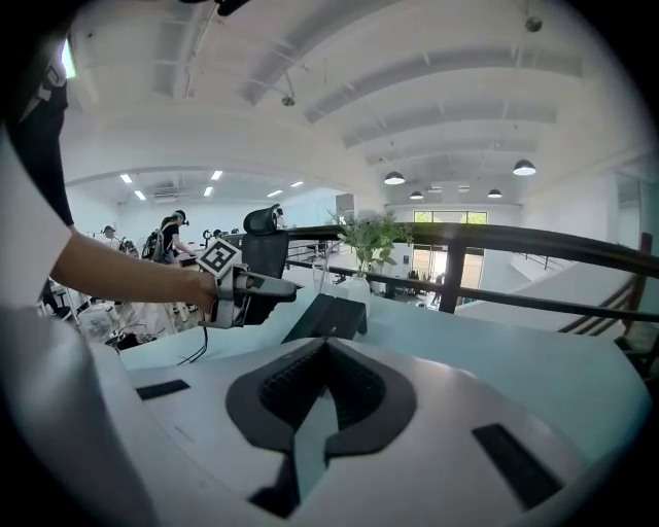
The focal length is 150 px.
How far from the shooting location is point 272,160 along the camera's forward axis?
9.185 feet

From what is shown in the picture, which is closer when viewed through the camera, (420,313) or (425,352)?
(425,352)

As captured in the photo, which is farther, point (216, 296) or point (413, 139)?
point (413, 139)

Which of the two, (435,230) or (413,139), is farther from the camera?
(413,139)

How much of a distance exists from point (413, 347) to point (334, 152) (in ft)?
15.844

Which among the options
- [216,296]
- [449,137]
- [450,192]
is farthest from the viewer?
[450,192]

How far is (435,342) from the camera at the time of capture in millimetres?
300

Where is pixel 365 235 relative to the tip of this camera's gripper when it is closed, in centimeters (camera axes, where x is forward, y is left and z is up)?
(28.9, -10.0, 11.9)

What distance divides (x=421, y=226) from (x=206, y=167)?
322.5cm

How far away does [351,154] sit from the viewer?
14.269ft

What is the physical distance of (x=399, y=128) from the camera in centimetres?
301.8

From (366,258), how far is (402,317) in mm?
209

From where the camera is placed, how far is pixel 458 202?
474.4 centimetres

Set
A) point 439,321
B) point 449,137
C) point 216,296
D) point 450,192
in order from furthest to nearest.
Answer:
point 450,192, point 449,137, point 439,321, point 216,296

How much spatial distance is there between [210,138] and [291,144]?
1.731 m

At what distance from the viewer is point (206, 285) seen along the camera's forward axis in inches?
8.74

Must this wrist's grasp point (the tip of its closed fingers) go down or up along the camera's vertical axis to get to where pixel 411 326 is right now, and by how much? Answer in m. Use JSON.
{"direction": "down", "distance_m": 0.126}

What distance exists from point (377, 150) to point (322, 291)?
5222 millimetres

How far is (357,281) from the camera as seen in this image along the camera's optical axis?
413 millimetres

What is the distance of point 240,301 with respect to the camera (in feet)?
0.844

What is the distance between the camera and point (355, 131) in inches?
136.26

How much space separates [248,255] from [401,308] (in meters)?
0.917

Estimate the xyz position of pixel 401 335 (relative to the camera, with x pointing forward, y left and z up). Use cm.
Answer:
(34.6, -17.9, -18.7)

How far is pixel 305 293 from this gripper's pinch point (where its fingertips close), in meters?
0.544

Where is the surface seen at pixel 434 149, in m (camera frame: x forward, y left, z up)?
(3.451, -3.049, 3.233)

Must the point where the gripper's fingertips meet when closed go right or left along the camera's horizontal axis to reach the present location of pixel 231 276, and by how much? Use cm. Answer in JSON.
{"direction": "left", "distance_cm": 15.9}

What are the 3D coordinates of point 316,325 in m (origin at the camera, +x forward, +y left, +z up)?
(0.296, 0.026, -0.131)
